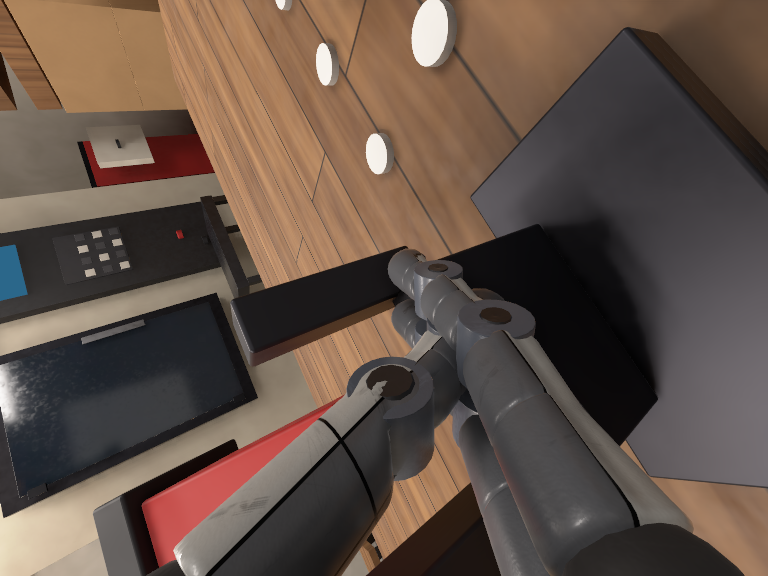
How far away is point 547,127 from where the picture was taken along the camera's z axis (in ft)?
0.49

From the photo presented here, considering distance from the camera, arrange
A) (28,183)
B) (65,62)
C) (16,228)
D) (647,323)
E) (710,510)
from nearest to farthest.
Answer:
(647,323), (710,510), (65,62), (16,228), (28,183)

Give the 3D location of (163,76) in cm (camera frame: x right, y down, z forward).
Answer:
(-160.7, -154.2, 232.1)

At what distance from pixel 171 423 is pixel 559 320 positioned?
11.197 feet

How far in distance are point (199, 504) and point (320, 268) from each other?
428mm

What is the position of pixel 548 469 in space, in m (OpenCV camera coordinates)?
(0.022, 0.025, 0.044)

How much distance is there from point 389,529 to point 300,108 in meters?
0.83

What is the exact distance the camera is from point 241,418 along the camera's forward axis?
3038mm

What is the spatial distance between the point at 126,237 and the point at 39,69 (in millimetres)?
1420

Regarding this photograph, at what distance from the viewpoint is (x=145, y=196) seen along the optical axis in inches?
140.08

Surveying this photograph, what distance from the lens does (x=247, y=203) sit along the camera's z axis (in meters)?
0.85

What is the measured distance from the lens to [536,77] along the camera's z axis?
175 millimetres

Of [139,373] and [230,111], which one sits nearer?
[230,111]

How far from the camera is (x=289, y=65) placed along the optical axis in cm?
41.0

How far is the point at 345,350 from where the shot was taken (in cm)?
57.4

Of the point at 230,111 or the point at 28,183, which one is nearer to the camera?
the point at 230,111

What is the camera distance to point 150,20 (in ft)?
6.60

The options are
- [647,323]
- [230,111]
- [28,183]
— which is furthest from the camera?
[28,183]

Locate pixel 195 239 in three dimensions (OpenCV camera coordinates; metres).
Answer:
(-2.019, -0.519, 3.410)

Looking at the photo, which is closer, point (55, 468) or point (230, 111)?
point (230, 111)

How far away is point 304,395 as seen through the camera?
3.32 m

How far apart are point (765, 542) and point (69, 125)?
6.38 metres

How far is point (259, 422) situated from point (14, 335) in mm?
2155
